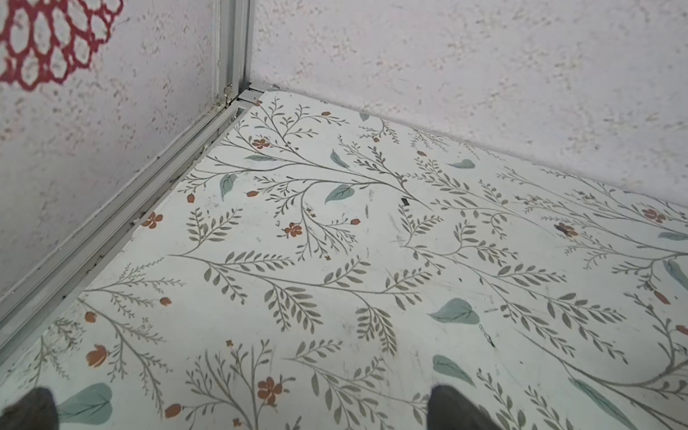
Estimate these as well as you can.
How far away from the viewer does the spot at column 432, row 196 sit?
It's 13.6 in away.
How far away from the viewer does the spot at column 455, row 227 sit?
It's 12.7 in away.
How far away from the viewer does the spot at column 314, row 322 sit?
It's 9.4 in away.
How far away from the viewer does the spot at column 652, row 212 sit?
It's 15.2 in away.
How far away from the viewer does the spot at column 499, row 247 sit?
It's 12.5 in away.
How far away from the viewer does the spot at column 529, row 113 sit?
It's 17.0 in away.
